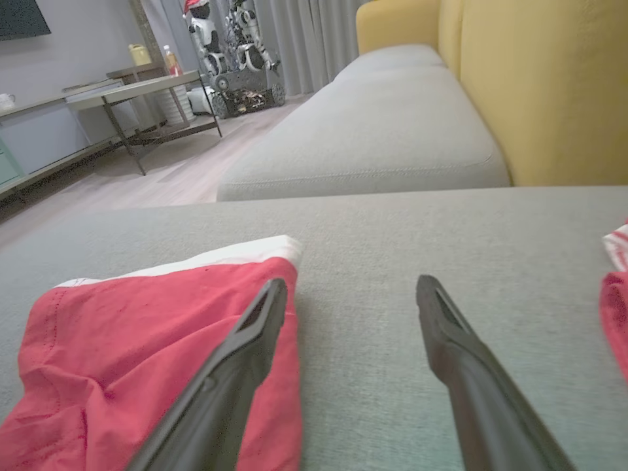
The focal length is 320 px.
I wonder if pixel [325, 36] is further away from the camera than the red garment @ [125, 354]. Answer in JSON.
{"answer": true}
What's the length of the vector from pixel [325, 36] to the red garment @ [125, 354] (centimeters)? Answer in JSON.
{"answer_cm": 379.1}
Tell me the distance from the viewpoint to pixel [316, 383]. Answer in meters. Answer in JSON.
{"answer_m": 0.178}
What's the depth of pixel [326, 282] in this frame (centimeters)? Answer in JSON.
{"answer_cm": 25.0}
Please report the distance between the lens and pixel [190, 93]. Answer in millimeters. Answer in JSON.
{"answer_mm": 3448}
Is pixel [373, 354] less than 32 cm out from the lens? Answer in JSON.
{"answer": true}
